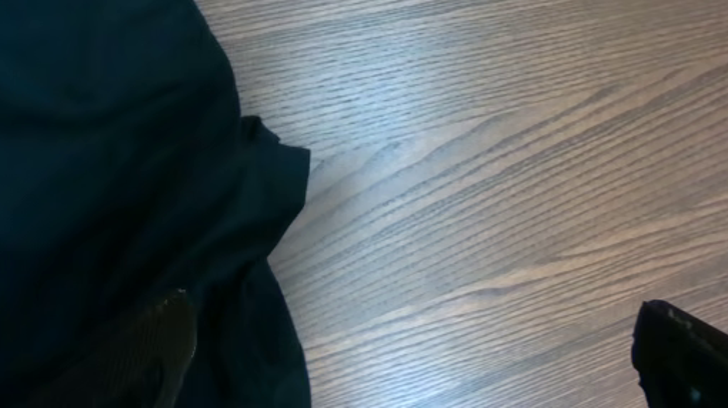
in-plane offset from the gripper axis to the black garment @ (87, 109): 19.2 cm to the left, then 2.3 cm down.
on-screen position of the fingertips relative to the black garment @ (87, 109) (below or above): Below.
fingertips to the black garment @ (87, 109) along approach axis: 18.1 cm.
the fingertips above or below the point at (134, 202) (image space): Below.
